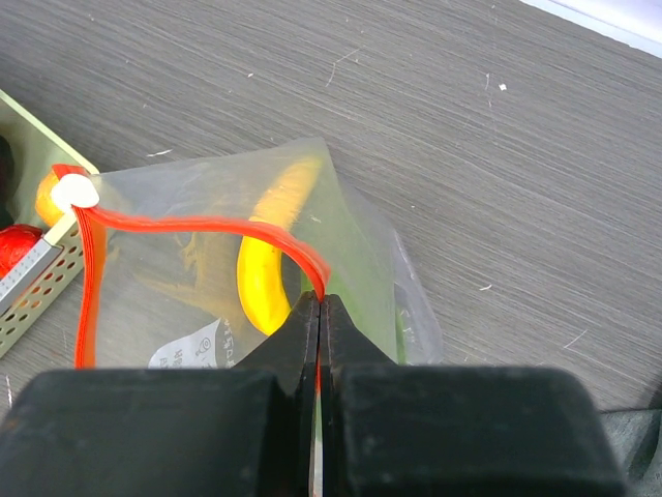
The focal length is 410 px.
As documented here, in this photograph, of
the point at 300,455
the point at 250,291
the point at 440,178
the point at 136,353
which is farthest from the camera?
the point at 440,178

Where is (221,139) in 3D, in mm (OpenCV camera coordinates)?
(-104, -114, 406)

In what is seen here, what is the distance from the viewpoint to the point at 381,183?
1.306 ft

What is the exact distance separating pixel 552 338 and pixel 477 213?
0.133 meters

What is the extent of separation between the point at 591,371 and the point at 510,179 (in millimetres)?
191

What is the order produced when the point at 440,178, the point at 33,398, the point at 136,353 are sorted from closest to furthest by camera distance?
the point at 33,398 → the point at 136,353 → the point at 440,178

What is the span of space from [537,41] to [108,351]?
0.530m

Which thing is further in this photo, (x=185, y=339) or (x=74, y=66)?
(x=74, y=66)

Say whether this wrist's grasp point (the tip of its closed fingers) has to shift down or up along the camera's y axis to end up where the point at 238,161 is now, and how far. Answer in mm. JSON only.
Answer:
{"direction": "up", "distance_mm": 108}

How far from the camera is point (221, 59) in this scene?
0.424m

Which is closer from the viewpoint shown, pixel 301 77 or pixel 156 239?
pixel 156 239

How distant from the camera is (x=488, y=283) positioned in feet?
1.244

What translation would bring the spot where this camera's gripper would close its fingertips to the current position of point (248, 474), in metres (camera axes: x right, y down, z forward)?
(-0.004, 0.001, -0.116)

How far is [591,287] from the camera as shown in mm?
378

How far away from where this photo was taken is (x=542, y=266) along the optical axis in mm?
382

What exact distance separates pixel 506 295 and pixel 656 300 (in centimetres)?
14.1

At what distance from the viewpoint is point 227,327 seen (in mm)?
366

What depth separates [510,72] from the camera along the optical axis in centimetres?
42.1

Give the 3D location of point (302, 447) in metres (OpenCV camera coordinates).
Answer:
(-0.004, 0.030, 0.063)

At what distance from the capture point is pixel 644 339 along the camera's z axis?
36.9 centimetres

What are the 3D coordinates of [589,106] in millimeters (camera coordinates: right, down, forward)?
(271, -151, 414)

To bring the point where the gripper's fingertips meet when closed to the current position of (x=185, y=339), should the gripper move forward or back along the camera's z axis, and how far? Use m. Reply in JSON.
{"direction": "forward", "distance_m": 0.217}

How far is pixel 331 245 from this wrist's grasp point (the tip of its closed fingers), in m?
0.220

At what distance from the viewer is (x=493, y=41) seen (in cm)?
42.8

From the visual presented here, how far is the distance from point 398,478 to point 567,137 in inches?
18.37

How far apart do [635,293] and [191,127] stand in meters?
0.458

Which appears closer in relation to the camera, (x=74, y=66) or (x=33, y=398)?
(x=33, y=398)
